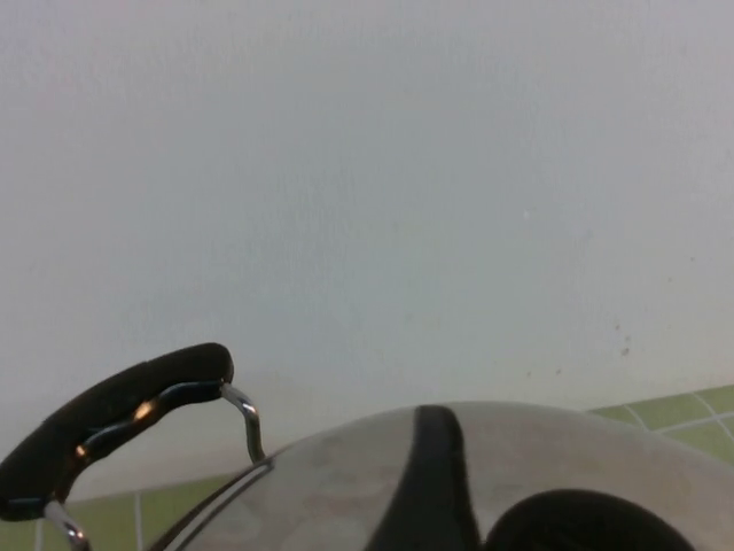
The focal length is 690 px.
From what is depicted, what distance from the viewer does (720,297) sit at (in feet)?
1.460

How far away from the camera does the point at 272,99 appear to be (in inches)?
12.72

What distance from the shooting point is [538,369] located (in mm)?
436

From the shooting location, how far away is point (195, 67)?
31.0cm

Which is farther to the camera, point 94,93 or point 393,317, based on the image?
point 393,317

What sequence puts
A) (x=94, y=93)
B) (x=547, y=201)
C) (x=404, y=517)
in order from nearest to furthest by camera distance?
(x=404, y=517) < (x=94, y=93) < (x=547, y=201)

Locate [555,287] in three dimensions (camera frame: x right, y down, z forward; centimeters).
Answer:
(11.3, 0.2, 40.6)

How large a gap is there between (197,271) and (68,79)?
106 millimetres

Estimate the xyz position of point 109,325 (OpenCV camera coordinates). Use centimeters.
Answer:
(-13.0, 2.1, 35.7)

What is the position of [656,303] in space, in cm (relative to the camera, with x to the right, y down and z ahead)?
(18.2, 1.2, 43.2)

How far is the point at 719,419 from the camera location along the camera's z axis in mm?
477

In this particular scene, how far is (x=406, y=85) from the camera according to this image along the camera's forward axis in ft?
1.091

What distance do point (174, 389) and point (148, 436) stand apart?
157 millimetres

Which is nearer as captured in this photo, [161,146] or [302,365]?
[161,146]

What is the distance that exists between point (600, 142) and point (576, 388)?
0.548 feet

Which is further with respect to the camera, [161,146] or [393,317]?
[393,317]

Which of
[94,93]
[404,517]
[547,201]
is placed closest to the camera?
[404,517]

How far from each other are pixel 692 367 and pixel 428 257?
223 mm

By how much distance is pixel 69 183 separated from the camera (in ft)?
1.052

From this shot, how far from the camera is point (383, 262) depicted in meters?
0.374

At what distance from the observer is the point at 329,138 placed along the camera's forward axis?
0.336m

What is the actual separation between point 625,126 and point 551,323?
121 millimetres

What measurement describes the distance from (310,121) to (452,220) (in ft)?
0.310
